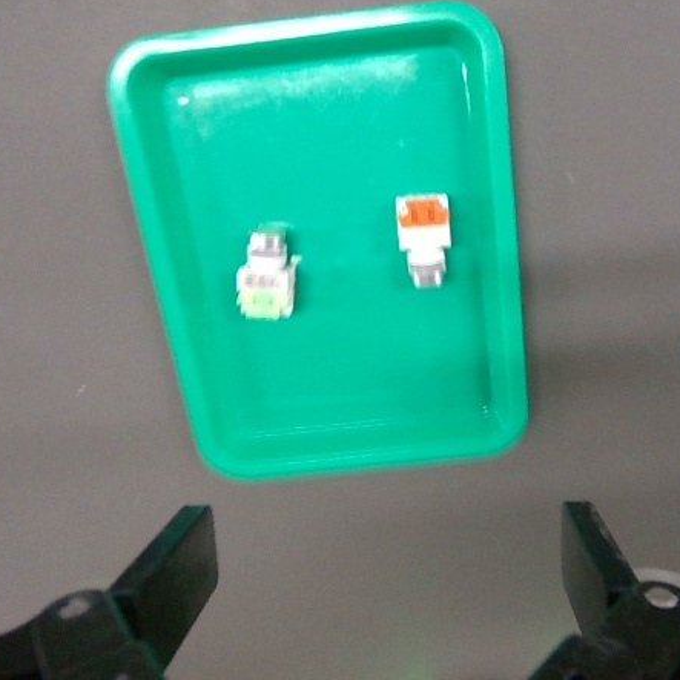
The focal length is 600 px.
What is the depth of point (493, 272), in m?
0.436
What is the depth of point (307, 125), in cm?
42.6
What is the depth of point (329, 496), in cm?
51.8
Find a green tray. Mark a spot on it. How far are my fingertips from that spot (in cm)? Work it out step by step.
Where the fingertips would meet: pixel (390, 543), depth ≈ 16.4 cm
Green tray: pixel (303, 123), depth ≈ 42.6 cm
Ahead = object depth − fingertip depth = 42.6 − 16.4 = 26.2 cm
Right of the fingertips ≈ -7.9 cm
Down from the fingertips ≈ -20.2 cm
Distance = √(ahead² + right² + down²) = √(26.2² + (-7.9)² + (-20.2)²) = 34.0 cm
